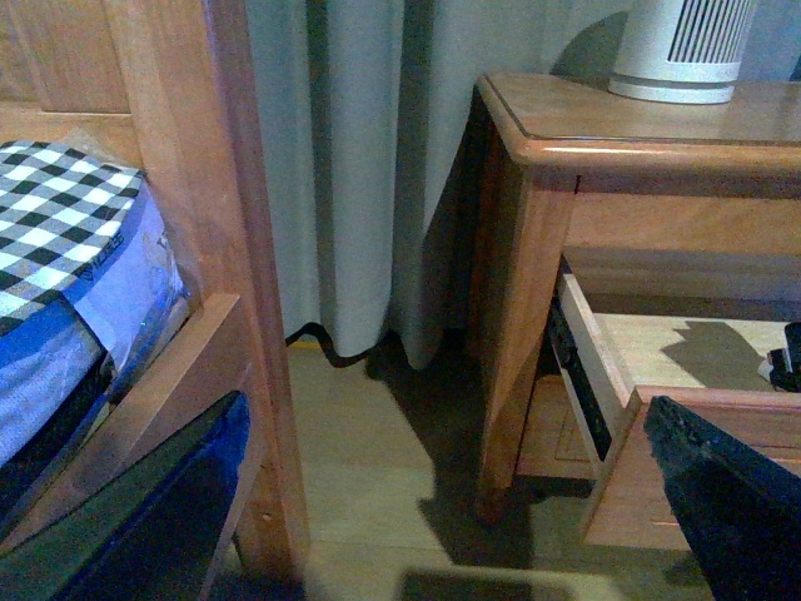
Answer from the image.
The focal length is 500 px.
<question>How far ahead of the fingertips, in the direction they point, is the checked cover near x=65, y=200? Answer in m.</question>
<answer>0.186</answer>
<question>Sideways distance, fingertips to the checked cover near x=65, y=200? Answer in m. Count right as positive.</question>
<answer>-0.191</answer>
